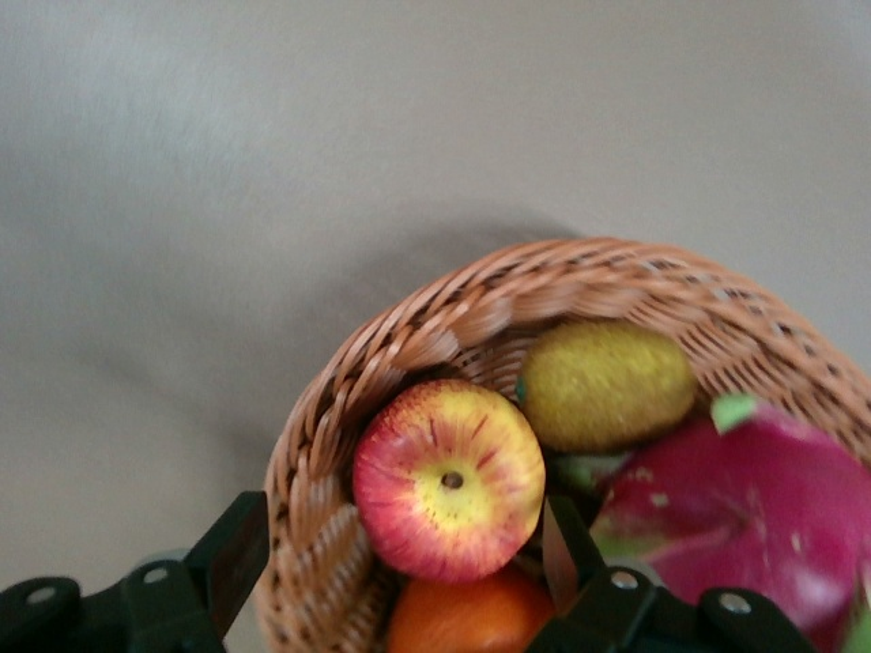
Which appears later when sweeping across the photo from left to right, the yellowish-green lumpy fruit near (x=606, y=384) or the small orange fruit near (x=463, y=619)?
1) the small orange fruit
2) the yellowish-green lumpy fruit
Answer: 2) the yellowish-green lumpy fruit
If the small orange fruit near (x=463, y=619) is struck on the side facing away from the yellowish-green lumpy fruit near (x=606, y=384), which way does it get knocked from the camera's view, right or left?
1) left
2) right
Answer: 2) right
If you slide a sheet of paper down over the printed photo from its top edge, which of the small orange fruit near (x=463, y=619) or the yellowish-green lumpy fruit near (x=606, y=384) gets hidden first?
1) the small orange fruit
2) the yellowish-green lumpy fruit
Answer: 2) the yellowish-green lumpy fruit
